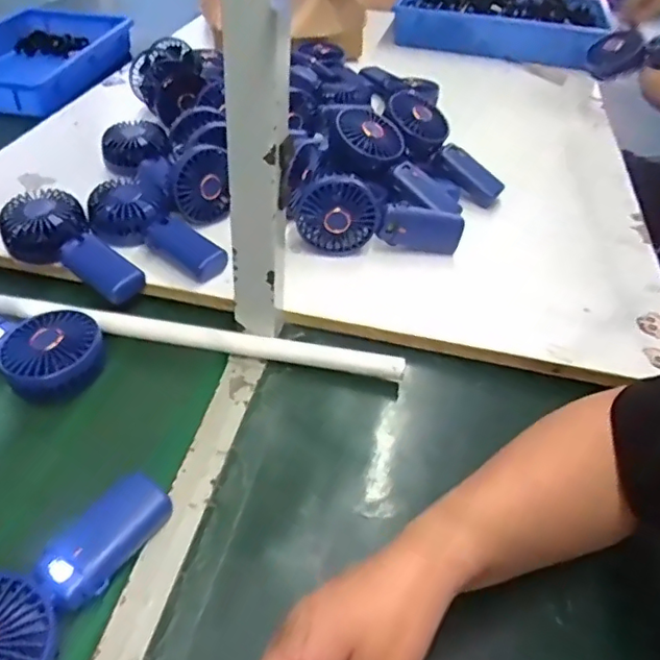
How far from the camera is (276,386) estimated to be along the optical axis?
0.543 metres

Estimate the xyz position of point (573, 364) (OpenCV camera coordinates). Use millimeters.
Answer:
(225, 31, 571)

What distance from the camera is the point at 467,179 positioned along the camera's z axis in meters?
0.751

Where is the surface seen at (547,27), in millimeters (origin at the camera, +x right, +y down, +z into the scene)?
(421, -584, 1138)

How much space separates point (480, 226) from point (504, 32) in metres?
0.654

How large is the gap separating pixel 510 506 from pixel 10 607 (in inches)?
12.31

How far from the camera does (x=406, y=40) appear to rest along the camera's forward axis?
3.816ft

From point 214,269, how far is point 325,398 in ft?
0.587

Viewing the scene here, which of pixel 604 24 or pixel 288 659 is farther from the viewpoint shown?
pixel 604 24

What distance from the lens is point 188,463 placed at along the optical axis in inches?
19.49

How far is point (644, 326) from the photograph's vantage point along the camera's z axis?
2.013ft

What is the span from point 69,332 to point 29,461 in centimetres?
11.7

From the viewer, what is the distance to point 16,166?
746mm

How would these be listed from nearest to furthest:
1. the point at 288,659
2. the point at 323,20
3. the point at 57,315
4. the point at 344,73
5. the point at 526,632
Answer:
the point at 288,659 < the point at 526,632 < the point at 57,315 < the point at 344,73 < the point at 323,20

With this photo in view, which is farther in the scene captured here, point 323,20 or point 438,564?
point 323,20

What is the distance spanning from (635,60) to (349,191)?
67.1 cm

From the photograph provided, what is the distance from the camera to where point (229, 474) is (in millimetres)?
482

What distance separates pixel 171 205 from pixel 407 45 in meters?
0.744

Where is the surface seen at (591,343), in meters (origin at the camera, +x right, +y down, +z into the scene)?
(0.250, 0.012, 0.591)

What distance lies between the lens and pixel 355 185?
615mm

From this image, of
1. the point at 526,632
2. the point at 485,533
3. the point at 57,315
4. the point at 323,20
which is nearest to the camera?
the point at 485,533

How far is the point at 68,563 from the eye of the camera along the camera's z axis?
40.0cm

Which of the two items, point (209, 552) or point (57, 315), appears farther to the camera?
point (57, 315)
